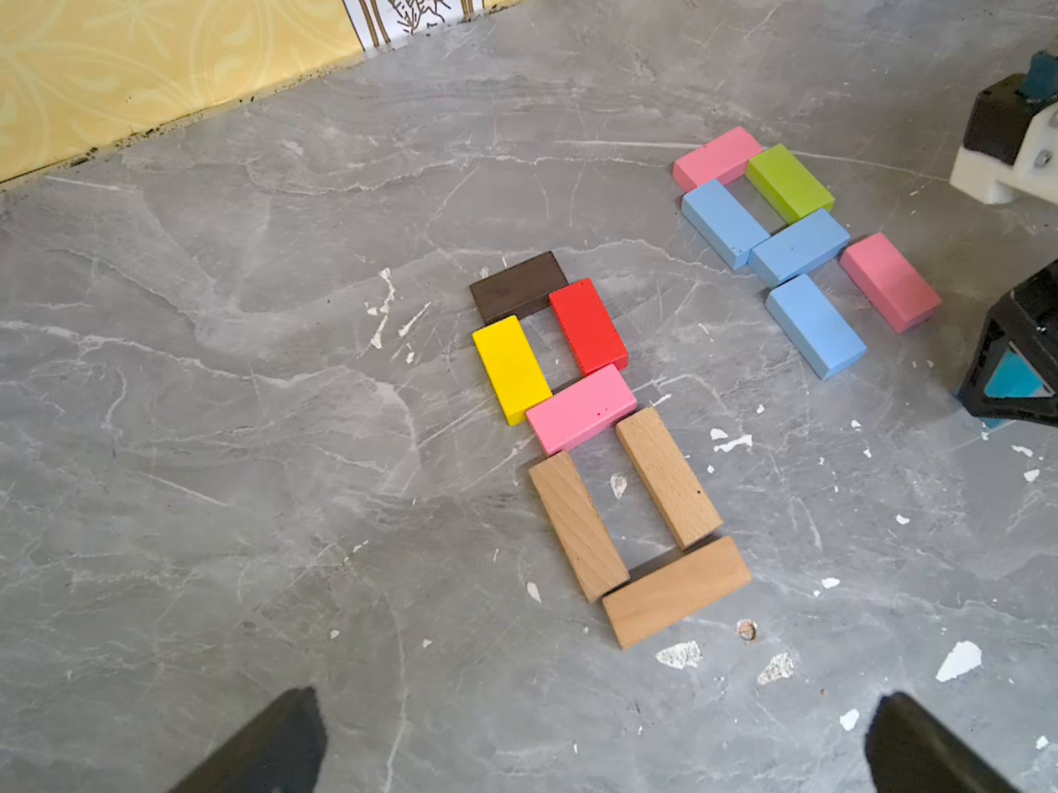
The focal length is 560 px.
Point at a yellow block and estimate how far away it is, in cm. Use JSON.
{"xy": [521, 386], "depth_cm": 33.5}
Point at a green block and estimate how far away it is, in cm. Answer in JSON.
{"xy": [778, 176], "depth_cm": 38.9}
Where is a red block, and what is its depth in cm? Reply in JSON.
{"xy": [582, 316], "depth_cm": 35.3}
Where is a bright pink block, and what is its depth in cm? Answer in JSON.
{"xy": [722, 159], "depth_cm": 40.1}
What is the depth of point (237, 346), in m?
0.37
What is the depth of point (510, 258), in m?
0.39
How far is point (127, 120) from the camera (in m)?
0.47
